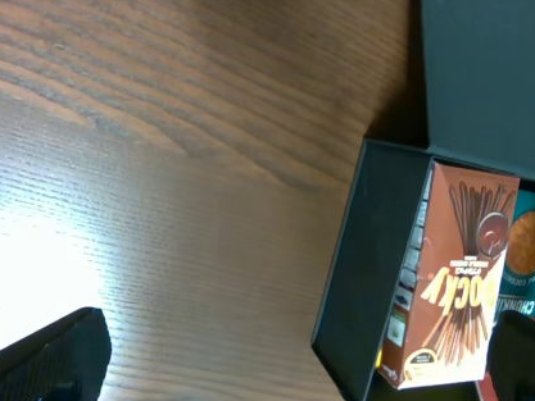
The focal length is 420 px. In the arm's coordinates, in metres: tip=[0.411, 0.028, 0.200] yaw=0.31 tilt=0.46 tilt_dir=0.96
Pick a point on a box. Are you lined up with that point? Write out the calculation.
Box: at (516, 114)
Going straight down, the gripper lands at: (183, 178)
Error right in the image ≈ 0.223 m
Error up in the image ≈ 0.046 m
Image right, in the arm's axes = (cos(yaw), sin(yaw)) = (cos(0.31), sin(0.31)) = (0.952, 0.305)
Image up, in the arm's axes = (-sin(yaw), cos(yaw)) = (-0.305, 0.952)
Move = error right * image right + error up * image up = 0.223 * (0.952, 0.305) + 0.046 * (-0.305, 0.952) = (0.198, 0.112) m
New position = tip + move = (0.411, 0.028) + (0.198, 0.112) = (0.609, 0.140) m
Distance to move = sqrt(0.198^2 + 0.112^2) = 0.227 m
Lined up (within 0.02 m)? 0.227 >= 0.02, so no
